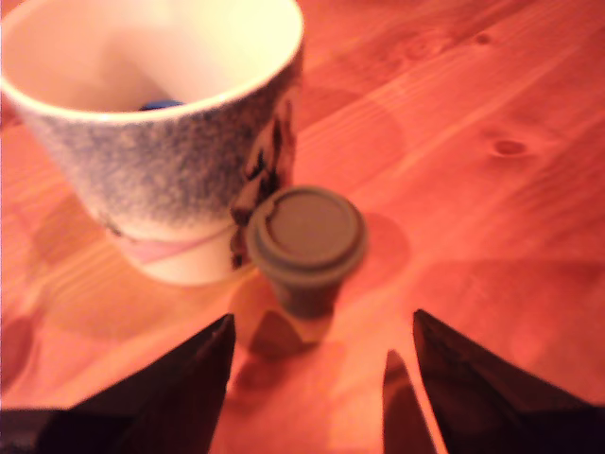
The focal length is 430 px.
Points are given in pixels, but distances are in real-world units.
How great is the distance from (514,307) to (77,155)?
0.15 metres

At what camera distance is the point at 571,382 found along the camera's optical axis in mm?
140

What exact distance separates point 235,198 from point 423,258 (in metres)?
0.08

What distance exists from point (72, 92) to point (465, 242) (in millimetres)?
154

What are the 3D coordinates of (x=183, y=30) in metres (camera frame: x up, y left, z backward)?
(0.072, 0.044, -0.154)

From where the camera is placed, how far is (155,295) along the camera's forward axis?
0.16 meters

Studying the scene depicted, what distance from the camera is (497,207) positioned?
187mm

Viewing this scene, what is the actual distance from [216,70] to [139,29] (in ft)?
0.10

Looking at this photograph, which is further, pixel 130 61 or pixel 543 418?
pixel 130 61

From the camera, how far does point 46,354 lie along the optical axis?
0.14 m

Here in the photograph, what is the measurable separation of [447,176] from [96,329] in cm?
15.9

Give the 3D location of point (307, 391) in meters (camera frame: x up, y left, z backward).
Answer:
(-0.052, -0.001, -0.138)

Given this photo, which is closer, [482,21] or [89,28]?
[89,28]

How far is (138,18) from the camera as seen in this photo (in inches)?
5.86

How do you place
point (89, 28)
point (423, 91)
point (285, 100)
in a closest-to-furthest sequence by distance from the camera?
point (285, 100) < point (89, 28) < point (423, 91)

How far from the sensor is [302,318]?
6.01 inches

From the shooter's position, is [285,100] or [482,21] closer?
[285,100]

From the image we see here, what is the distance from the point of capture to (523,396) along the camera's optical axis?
0.08m

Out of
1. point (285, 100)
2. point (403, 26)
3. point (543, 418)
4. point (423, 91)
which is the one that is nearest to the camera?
point (543, 418)

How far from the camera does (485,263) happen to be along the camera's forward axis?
0.554ft

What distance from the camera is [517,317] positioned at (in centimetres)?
15.5

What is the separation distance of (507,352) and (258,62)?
131mm

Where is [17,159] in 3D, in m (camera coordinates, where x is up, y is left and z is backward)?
(0.033, 0.135, -0.201)
